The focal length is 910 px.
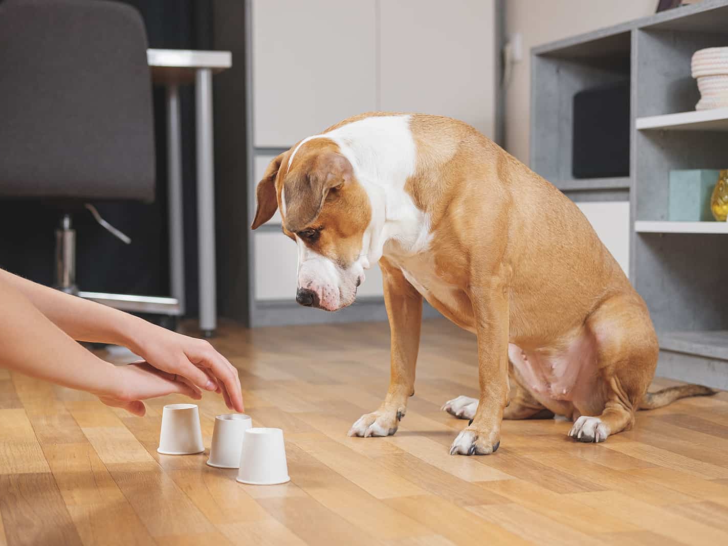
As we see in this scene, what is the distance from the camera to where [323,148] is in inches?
64.2

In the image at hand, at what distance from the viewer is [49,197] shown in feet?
10.4

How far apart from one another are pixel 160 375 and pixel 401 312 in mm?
776

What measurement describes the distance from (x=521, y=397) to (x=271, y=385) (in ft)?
2.38

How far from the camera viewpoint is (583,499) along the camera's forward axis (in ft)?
4.51

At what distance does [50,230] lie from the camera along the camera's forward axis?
165 inches

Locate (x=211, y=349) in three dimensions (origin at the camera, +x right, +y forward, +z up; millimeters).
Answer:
(-214, 1271, -107)

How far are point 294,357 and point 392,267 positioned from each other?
3.92 feet

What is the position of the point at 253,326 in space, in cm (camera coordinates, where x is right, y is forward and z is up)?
(-49, 398, -23)

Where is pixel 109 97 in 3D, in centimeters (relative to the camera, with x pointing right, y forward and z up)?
(-89, 316, 61)

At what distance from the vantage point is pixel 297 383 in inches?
99.0

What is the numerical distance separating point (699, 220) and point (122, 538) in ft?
7.04

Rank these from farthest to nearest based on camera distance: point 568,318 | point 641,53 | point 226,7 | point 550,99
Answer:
point 226,7, point 550,99, point 641,53, point 568,318

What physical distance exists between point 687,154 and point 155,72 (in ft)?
6.72

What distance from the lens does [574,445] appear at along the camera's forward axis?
177 centimetres

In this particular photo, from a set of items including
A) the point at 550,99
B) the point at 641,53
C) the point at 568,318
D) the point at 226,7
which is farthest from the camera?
the point at 226,7

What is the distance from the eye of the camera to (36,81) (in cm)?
307

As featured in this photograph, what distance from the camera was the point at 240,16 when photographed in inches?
157

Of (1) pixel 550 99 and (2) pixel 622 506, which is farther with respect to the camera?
(1) pixel 550 99

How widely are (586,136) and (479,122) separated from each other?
3.43 feet

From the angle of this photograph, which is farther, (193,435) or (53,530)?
(193,435)

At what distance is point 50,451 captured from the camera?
1.69 m

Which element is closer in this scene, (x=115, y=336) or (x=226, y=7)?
(x=115, y=336)
